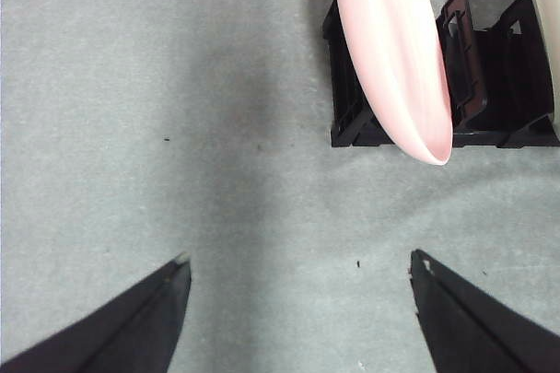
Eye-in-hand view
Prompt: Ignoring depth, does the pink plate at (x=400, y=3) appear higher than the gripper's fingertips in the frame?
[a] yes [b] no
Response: [a]

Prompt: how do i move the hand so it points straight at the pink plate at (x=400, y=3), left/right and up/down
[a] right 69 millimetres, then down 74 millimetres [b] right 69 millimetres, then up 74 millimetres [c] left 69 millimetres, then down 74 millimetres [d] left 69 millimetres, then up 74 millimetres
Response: [b]

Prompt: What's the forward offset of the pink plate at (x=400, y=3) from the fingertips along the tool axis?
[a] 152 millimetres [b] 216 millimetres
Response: [b]

